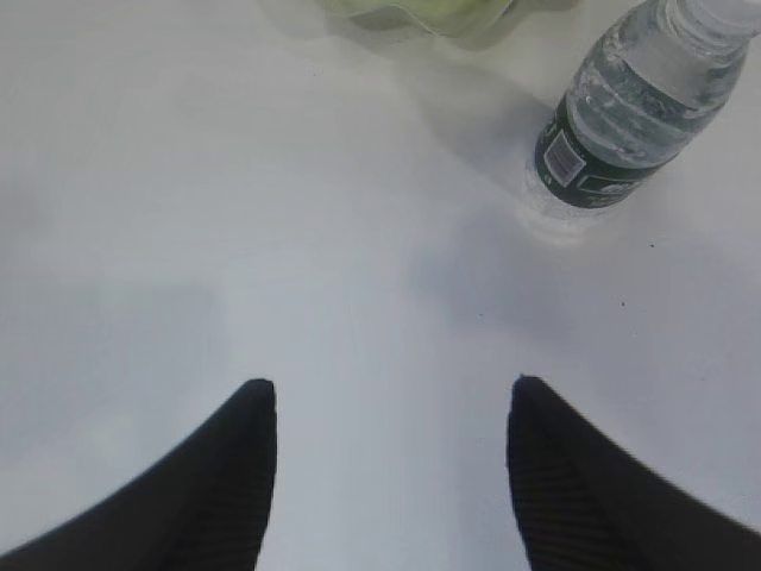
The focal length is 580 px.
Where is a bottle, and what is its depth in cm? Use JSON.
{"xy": [659, 76], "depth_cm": 22.6}
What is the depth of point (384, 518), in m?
0.305
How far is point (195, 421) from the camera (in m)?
0.315
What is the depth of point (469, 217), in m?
0.349
